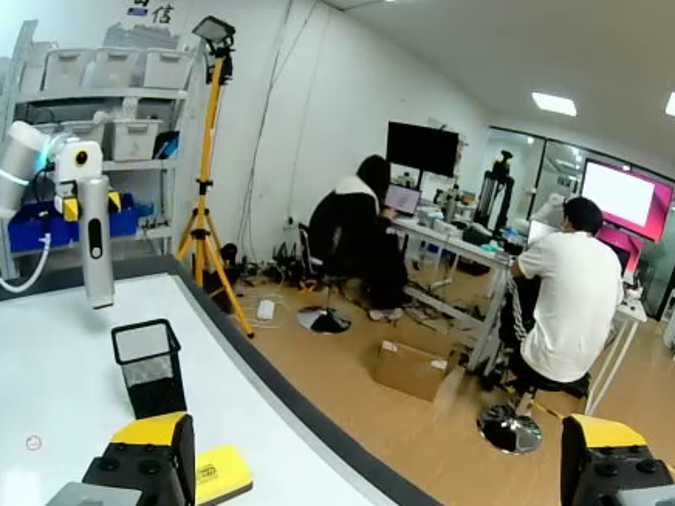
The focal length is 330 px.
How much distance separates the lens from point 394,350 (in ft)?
5.017

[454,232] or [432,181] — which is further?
[432,181]

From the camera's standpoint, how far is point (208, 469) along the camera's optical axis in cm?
24.7

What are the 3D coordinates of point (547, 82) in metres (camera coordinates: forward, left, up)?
(3.089, -2.537, 2.244)

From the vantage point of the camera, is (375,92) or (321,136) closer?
(321,136)

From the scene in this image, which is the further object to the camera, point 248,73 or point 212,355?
point 248,73

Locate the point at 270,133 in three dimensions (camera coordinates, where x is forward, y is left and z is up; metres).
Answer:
(2.777, 0.624, 1.074)

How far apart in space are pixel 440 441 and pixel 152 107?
2504 mm

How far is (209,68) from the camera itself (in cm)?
185.7

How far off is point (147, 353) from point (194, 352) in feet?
0.410

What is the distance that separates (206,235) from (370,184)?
106.4 centimetres

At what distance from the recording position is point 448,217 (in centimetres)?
202.9

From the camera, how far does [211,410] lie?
356 millimetres

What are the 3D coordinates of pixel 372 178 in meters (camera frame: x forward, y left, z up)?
(2.038, -0.214, 0.475)

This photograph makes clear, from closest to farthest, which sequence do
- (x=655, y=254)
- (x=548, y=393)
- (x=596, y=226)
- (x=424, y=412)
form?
(x=596, y=226), (x=424, y=412), (x=548, y=393), (x=655, y=254)

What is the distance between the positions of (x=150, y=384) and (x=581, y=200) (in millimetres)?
1576

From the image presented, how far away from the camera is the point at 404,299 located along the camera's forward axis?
2708mm

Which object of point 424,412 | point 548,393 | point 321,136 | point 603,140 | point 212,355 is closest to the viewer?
point 212,355

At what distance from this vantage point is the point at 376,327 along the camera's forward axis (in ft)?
7.360

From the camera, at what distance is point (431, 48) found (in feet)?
10.961

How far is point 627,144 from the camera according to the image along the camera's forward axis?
3559 millimetres

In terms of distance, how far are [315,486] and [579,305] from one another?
1173 millimetres

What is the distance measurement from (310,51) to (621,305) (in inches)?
125.93
